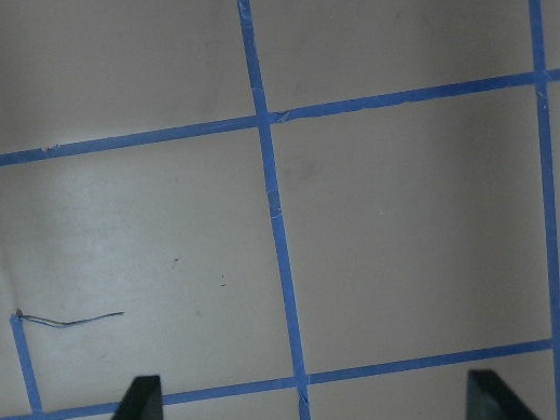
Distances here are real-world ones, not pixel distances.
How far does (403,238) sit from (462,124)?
111 mm

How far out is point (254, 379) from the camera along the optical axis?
18.43 inches

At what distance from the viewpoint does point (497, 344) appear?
46.7cm

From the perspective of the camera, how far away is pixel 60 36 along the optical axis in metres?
0.412

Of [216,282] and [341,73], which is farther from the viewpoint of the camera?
[216,282]

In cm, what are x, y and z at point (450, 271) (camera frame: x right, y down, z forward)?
(15.4, 5.6, 45.4)

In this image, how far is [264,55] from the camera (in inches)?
16.46

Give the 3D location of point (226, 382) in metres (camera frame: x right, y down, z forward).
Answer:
(-0.050, 0.161, 0.468)

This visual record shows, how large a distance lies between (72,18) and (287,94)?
189 millimetres

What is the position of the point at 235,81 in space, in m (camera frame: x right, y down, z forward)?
(-0.038, -0.109, 0.421)

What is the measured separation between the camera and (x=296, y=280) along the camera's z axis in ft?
1.484

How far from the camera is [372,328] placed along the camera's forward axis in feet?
1.515

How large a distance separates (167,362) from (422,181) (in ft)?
0.930

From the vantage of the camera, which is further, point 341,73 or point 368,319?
point 368,319

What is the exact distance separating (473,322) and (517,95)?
20.7 cm

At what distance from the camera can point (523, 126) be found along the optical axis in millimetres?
433

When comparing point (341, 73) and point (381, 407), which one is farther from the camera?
point (381, 407)

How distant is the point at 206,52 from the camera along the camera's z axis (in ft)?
1.367

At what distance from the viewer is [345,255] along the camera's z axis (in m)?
0.449

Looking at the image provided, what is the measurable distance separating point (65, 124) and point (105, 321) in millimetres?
179

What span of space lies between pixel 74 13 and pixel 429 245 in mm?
364
